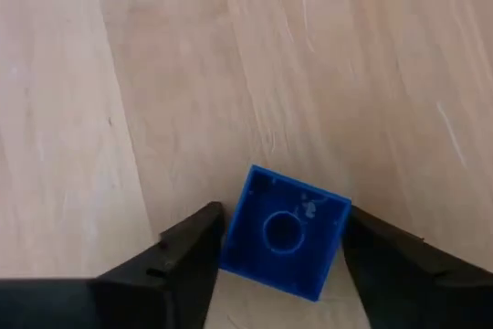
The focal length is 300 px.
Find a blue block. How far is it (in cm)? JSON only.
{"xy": [289, 217], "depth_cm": 9.4}
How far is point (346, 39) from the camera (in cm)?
10.6
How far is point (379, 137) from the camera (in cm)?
10.5
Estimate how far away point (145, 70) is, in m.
0.104
